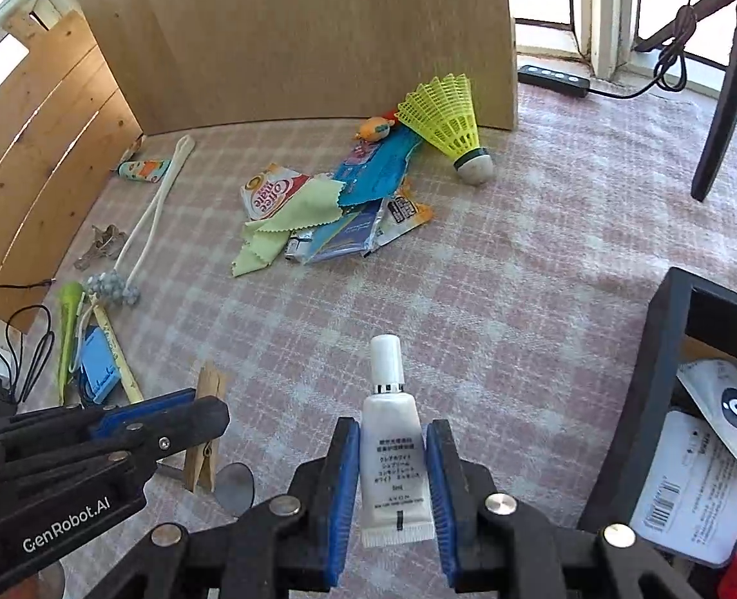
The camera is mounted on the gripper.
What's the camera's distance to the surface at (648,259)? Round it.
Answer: Somewhere near 21 cm.
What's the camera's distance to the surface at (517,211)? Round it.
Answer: Somewhere near 25 cm.
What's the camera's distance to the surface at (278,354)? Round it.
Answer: Somewhere near 26 cm.
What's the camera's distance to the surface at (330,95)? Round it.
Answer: Somewhere near 34 cm.
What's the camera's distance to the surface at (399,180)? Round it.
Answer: Somewhere near 26 cm.
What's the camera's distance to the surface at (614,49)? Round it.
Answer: Somewhere near 26 cm.
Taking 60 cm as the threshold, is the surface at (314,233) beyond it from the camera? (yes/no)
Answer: no
